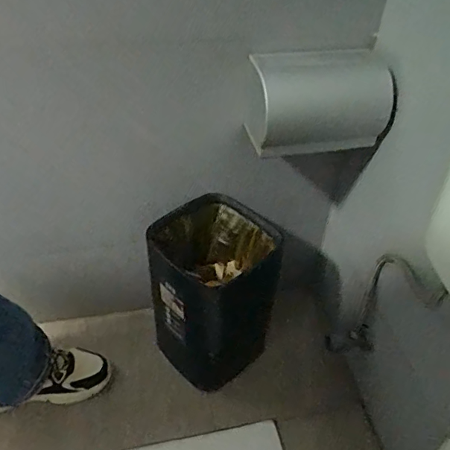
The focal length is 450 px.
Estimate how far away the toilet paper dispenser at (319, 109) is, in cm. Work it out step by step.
Endpoints: (246, 103), (394, 103)
Physical span ≈ 24.7 cm
Span in the image = 394 − 246 = 148 px
Distance = focal length × physical span / span in the image = 450 × 24.7 / 148 = 75.1 cm
